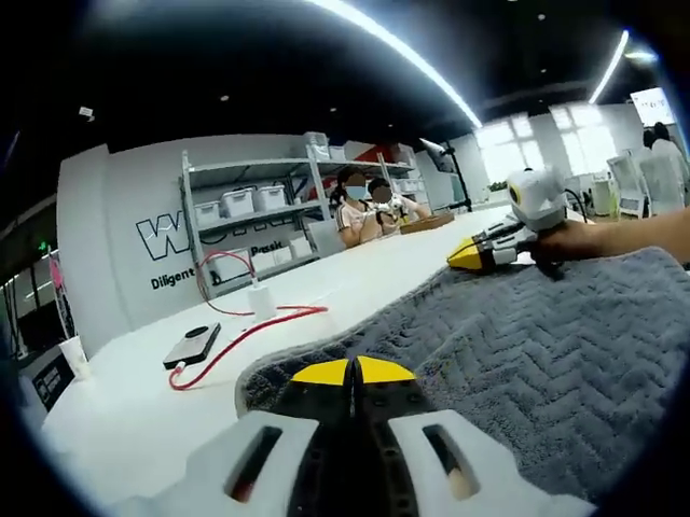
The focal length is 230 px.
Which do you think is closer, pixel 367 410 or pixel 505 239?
pixel 367 410

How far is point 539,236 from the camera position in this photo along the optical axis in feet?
0.559

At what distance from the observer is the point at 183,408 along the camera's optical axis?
10.8cm

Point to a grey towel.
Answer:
(539, 345)

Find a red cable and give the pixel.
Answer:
(253,329)

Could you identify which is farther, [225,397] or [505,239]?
[505,239]

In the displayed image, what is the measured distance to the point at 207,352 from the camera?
189 millimetres

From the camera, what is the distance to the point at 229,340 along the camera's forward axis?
0.210 metres

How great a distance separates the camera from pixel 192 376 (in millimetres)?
148

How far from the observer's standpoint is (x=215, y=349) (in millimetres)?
195

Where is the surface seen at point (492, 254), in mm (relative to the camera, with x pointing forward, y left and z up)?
(210, -154, 3)

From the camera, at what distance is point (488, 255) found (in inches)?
8.35

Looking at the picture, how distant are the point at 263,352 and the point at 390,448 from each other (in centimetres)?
16.0

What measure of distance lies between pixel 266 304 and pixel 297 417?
0.698ft

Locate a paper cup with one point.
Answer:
[77, 354]

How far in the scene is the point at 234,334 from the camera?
223 mm

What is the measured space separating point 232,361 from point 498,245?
0.288 metres

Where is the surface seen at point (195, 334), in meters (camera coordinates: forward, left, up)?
(0.230, 0.196, -0.098)

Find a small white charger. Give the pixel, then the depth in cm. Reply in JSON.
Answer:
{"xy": [263, 299], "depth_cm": 25.6}

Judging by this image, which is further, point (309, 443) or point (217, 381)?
point (217, 381)

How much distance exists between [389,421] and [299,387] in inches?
1.58

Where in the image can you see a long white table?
(357,275)
